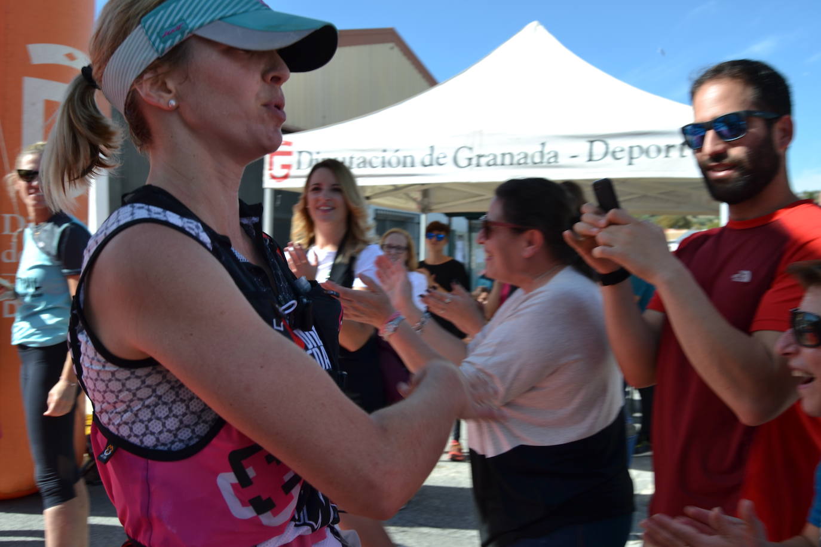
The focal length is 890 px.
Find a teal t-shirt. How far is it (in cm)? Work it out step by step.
Location: (46, 280)
Endpoints: (33, 344), (63, 213)
Apparent size = √((63 - 33)² + (344 - 213)²) = 134 px
Actual size ≈ 53.6 cm
Distance from the camera = focal length · actual size / apparent size = 890 · 53.6 / 134 = 356.0 cm
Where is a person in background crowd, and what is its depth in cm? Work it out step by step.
Location: (339, 263)
Endpoints: (319, 162), (368, 410)
Apparent size = √((368 - 319)² + (410 - 162)²) = 253 px
Actual size ≈ 104.5 cm
Distance from the camera = focal length · actual size / apparent size = 890 · 104.5 / 253 = 367.6 cm
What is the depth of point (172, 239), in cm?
173.6
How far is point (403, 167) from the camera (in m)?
5.12
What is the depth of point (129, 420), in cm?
179.7
